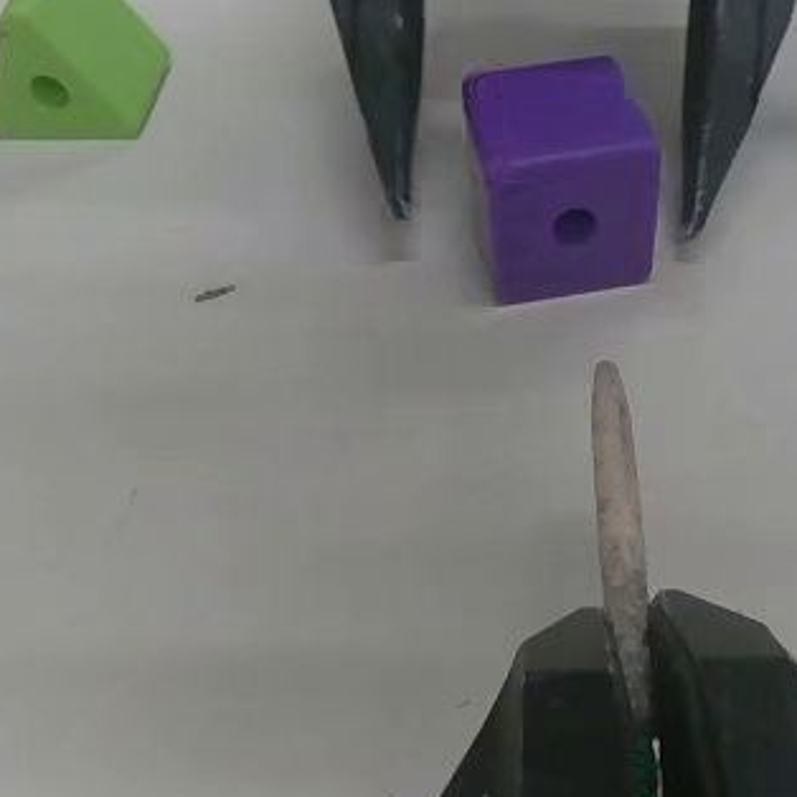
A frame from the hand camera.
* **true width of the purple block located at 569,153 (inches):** 1.1
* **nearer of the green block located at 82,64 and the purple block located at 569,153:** purple block
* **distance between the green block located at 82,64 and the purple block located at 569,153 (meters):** 0.107
